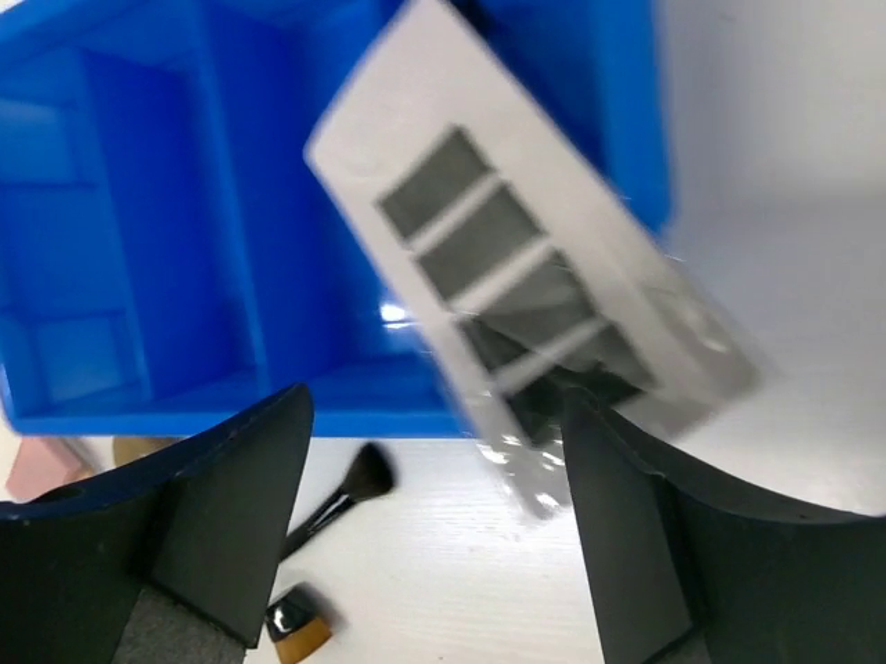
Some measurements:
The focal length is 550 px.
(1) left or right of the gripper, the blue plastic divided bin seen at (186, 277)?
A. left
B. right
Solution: A
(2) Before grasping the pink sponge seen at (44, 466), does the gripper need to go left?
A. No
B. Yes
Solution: B
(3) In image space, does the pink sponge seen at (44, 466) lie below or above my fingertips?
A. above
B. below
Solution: B
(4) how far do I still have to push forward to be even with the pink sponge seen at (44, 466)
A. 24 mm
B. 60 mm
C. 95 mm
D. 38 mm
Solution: C
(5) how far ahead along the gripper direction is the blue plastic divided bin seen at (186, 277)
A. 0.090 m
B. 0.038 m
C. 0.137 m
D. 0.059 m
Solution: C
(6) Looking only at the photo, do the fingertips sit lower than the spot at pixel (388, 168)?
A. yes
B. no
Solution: A
